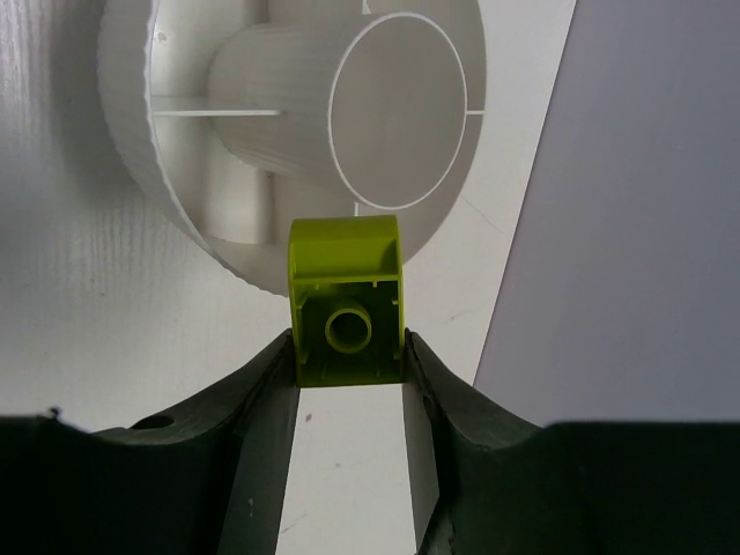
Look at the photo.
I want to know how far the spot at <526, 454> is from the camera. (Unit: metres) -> 0.041 meters.
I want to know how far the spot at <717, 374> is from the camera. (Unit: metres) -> 0.332 meters.
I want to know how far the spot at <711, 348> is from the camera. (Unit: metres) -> 0.332 meters.
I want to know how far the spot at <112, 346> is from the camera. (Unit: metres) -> 0.232 meters.
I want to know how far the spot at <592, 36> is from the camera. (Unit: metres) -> 0.371 meters.
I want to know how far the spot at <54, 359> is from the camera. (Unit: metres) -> 0.217 meters.
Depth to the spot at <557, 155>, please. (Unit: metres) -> 0.404 meters.
